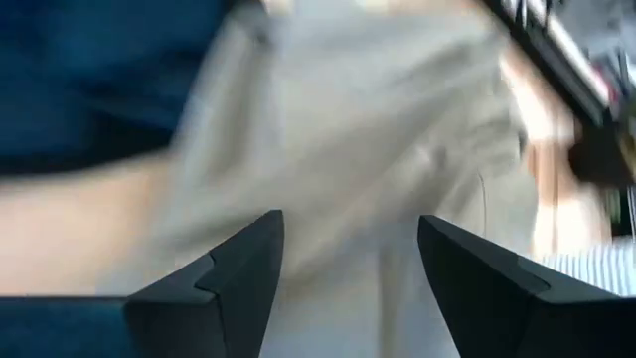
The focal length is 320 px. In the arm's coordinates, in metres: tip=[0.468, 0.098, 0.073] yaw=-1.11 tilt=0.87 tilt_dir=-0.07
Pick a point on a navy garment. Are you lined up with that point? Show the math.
Navy garment: at (89, 69)
Spot straight below the gripper: (266, 257)
Error right in the image ≈ -0.090 m
Error up in the image ≈ 0.065 m
Image right, in the arm's axes = (cos(yaw), sin(yaw)) = (cos(-1.11), sin(-1.11)) = (0.445, -0.896)
Image up, in the arm's axes = (-sin(yaw), cos(yaw)) = (0.896, 0.445)
Move = error right × image right + error up × image up = -0.090 × (0.445, -0.896) + 0.065 × (0.896, 0.445) = (0.018, 0.110) m
Target = tip + move = (0.468, 0.098) + (0.018, 0.110) = (0.486, 0.208) m
Distance to move = √(0.018² + 0.110²) = 0.111 m
Lined up (within 0.02 m)? 0.111 ≥ 0.02, so no
